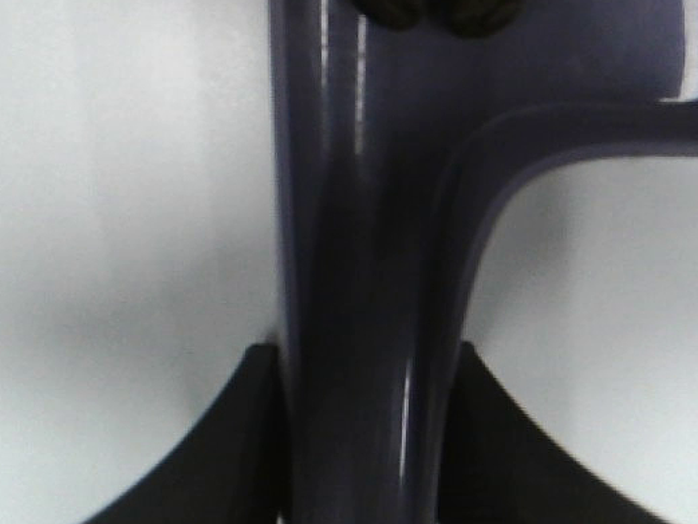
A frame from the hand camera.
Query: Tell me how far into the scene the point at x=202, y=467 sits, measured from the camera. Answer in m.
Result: roughly 0.081 metres
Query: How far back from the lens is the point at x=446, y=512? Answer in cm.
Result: roughly 10.6 centimetres
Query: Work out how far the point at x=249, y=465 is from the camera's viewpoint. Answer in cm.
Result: roughly 8.2 centimetres
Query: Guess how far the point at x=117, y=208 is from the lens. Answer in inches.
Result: roughly 4.4 inches
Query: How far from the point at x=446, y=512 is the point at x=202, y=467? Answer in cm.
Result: roughly 4.3 centimetres
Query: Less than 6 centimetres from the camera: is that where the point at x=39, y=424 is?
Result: nope
